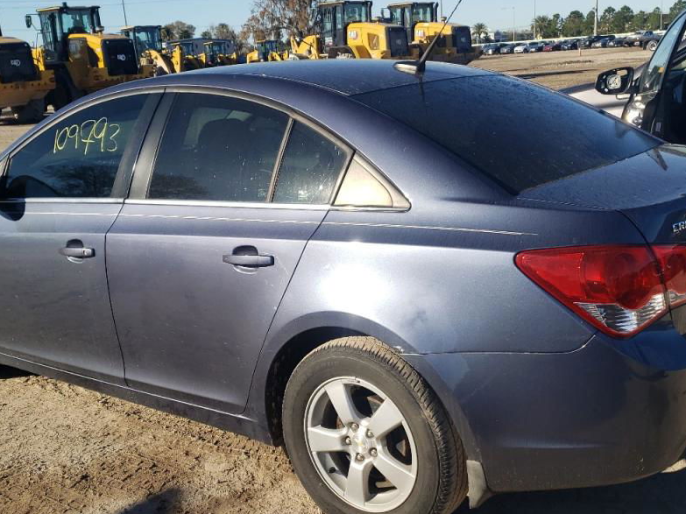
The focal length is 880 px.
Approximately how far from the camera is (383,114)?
309cm

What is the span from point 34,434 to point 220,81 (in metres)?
1.80

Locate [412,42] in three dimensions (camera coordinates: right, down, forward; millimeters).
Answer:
(2525, -7831, 32640)

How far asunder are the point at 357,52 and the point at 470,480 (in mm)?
28670

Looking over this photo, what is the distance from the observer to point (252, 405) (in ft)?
10.4

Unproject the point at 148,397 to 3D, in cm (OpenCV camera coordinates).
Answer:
(-79, 57, 355)

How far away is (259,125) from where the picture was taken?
3.31 metres

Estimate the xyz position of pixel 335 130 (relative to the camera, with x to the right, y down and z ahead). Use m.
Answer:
(-0.02, -0.44, 3.06)

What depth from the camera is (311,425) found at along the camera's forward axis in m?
2.98

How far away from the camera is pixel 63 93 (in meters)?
24.4

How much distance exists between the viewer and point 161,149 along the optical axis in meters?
3.57

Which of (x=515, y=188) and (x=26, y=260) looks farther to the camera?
(x=26, y=260)

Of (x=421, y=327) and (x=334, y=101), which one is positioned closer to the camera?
(x=421, y=327)

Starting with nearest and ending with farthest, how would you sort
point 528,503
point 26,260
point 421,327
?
point 421,327
point 528,503
point 26,260

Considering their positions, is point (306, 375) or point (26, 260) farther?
point (26, 260)

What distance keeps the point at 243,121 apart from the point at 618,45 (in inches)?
3251

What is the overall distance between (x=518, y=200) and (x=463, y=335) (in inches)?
18.1

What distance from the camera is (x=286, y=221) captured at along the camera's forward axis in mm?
3064

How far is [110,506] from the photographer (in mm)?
3251

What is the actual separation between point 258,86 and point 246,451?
1.50 m

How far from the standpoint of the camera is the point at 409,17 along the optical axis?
35.9 m

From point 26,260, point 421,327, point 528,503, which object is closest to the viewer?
point 421,327

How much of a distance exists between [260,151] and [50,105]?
79.7 feet
